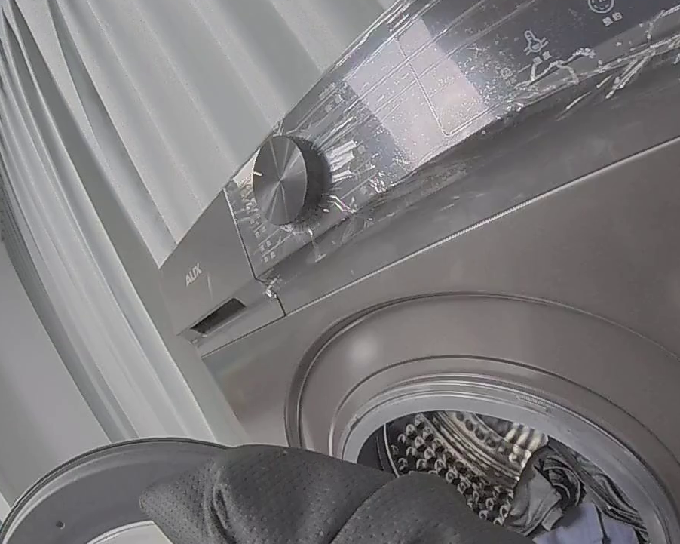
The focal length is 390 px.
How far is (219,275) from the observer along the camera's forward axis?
360 mm

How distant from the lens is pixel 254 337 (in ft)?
1.22

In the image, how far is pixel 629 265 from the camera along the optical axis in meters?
0.17

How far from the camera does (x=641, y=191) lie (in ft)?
0.51

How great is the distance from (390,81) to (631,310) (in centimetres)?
16.8

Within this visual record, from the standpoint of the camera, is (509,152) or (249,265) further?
(249,265)

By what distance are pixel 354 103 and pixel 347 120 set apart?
1.1 centimetres

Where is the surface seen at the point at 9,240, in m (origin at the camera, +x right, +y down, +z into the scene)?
(-3.294, -0.491, 3.213)

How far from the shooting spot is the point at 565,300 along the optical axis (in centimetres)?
19.3

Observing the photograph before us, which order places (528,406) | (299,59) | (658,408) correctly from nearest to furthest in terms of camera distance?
(658,408) → (528,406) → (299,59)

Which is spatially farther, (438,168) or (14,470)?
(14,470)

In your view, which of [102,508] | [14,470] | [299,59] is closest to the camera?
[102,508]

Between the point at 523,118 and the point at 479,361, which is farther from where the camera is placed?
the point at 479,361

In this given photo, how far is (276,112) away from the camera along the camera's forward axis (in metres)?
0.89

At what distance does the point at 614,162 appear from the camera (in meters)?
0.16

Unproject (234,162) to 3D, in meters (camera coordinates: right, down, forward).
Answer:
(-0.275, -0.298, 1.032)

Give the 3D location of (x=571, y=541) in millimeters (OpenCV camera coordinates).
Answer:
(284, 297, 356)

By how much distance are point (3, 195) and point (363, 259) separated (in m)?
4.04

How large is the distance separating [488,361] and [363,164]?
14.3 centimetres

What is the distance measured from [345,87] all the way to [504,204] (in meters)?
0.11

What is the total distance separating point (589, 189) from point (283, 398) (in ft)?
1.08

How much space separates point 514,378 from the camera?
23.3 centimetres

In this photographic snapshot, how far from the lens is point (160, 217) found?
1.30 m
